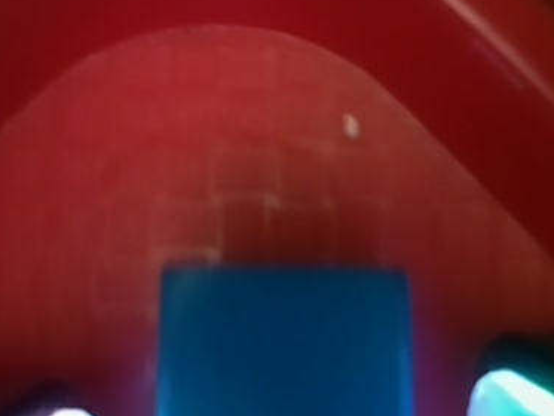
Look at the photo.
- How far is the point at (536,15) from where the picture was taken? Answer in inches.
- 2.4 inches.
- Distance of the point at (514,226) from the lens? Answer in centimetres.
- 7.3 centimetres.
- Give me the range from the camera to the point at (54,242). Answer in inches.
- 2.7 inches.
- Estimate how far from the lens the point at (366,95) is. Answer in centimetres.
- 7.4 centimetres.
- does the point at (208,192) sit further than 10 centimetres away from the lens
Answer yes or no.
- No.
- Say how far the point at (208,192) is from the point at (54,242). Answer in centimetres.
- 2.3 centimetres.
